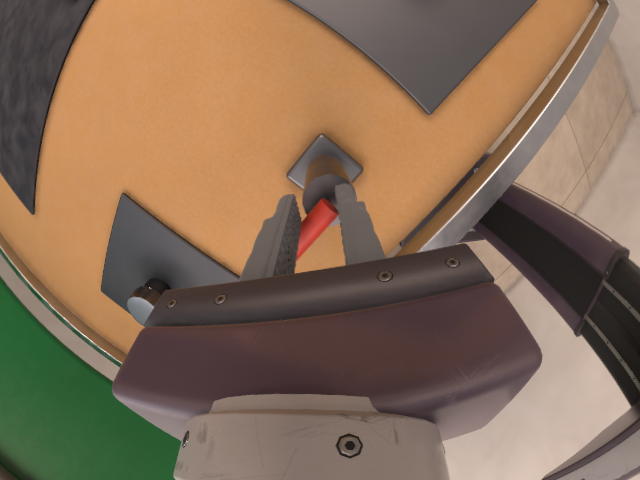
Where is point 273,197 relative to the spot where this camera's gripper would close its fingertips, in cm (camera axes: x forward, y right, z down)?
(13.2, -5.8, -2.8)

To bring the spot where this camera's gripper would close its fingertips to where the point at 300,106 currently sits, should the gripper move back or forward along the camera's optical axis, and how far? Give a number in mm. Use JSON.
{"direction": "forward", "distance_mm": 80}

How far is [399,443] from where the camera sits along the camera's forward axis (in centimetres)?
3.0

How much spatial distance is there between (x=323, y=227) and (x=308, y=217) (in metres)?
0.013

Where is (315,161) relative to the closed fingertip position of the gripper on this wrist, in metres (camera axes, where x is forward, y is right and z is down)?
(0.072, -0.003, -0.056)

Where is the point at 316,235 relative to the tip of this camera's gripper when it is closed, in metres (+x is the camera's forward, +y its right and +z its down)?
(0.006, -0.001, 0.023)

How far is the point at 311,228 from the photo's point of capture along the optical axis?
7.34 inches

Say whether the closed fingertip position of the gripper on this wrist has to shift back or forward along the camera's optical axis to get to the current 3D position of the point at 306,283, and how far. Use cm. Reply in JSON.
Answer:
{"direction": "back", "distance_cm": 11.1}

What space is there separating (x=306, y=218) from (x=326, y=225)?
0.016 metres

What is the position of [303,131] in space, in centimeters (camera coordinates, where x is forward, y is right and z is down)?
(27.8, -1.9, -12.7)

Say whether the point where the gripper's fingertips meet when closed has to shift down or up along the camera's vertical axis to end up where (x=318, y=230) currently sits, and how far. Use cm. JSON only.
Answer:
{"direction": "down", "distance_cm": 1.9}

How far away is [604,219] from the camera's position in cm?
92.4

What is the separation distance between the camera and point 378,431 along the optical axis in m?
0.031

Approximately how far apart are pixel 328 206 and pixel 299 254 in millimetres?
45

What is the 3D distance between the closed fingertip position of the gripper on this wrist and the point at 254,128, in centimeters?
15.9

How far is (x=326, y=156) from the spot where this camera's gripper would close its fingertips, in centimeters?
10.9

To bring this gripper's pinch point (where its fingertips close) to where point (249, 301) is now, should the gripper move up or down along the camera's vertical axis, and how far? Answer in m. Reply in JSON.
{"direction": "down", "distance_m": 0.044}

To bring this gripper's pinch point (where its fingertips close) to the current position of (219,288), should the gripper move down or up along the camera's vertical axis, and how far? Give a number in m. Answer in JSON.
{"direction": "down", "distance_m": 0.042}

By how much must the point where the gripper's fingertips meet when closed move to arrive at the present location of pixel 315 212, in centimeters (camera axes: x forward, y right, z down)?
(0.0, -0.2, 0.6)

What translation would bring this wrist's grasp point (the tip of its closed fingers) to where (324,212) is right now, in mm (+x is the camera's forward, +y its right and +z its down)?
(-3, 5, 6)
